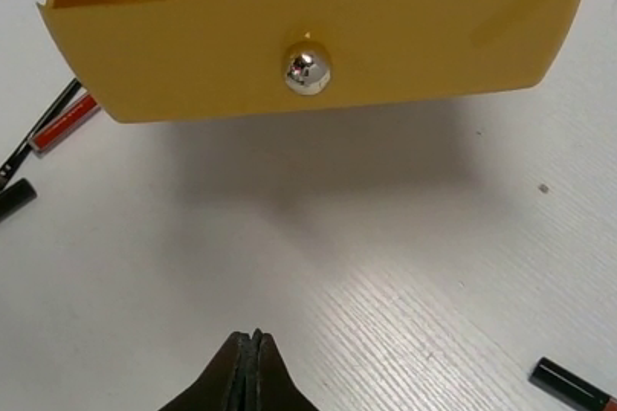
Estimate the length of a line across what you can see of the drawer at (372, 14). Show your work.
Physical span ~ 22.1 cm
Edges: (41, 14), (575, 14)
Apparent span = 575 - 41 = 534 px
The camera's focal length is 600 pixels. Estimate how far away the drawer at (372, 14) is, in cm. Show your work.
Distance = focal length * physical span / apparent span = 600 * 22.1 / 534 = 24.8 cm
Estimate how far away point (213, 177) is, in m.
0.41
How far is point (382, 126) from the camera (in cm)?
40.4
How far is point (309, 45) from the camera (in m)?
0.26
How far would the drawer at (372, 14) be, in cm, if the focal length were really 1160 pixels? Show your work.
Distance = focal length * physical span / apparent span = 1160 * 22.1 / 534 = 48.0 cm
